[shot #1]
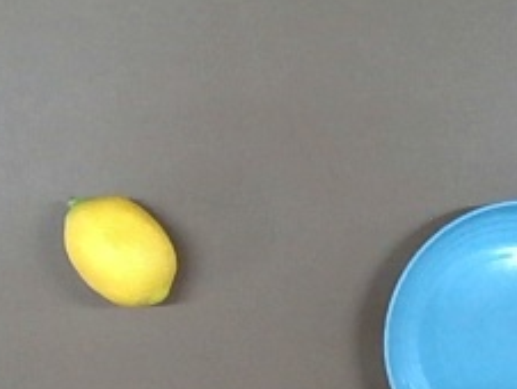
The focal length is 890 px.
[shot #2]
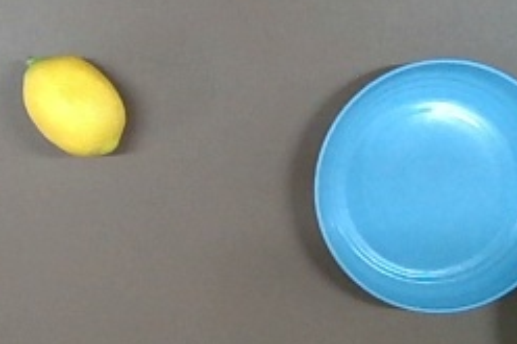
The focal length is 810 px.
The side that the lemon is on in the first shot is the left.
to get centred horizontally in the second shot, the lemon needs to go right.
